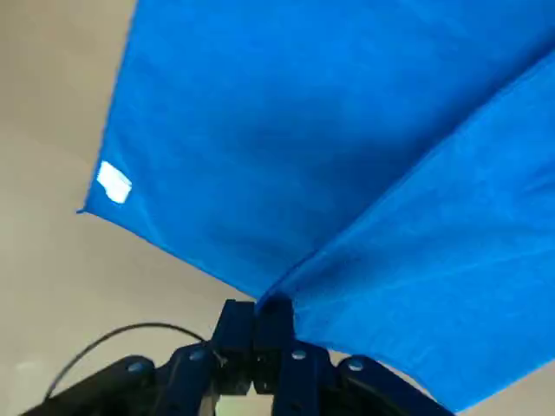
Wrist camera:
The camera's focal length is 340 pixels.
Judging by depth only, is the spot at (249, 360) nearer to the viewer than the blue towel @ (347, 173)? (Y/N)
Y
